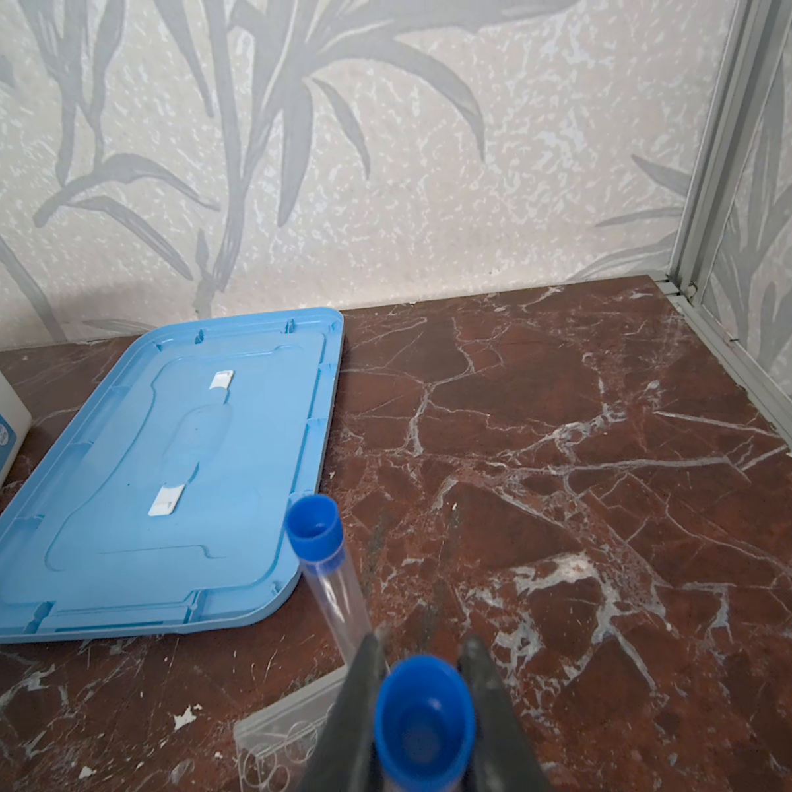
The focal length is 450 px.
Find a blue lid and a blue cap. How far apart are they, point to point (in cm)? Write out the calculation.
Blue lid: at (139, 537), depth: about 32.9 cm
Blue cap: at (426, 716), depth: about 7.1 cm
Offset in the image plane: about 21.1 cm
Depth offset = 32.9 - 7.1 = 25.8 cm
Total distance = sqrt(offset in the image plane^2 + depth offset^2) = sqrt(21.1^2 + 25.8^2) = 33.3 cm
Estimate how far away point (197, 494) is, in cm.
35.2
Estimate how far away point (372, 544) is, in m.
0.309
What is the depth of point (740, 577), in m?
0.264
